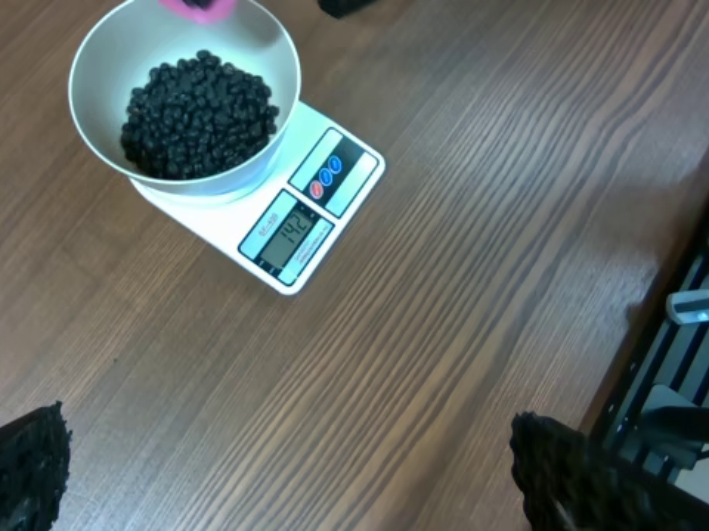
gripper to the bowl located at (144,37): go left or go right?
left
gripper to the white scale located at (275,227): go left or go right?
left
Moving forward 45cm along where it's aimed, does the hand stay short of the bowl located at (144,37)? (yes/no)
no
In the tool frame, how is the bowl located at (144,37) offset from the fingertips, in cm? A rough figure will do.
left by 13 / up by 7 / forward by 36
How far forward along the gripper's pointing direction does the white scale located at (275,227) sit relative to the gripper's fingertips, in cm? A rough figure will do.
31
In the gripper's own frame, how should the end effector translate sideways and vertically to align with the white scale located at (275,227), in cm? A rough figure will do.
left by 2 / down by 8
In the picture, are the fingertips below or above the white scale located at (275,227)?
below
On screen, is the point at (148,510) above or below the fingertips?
below
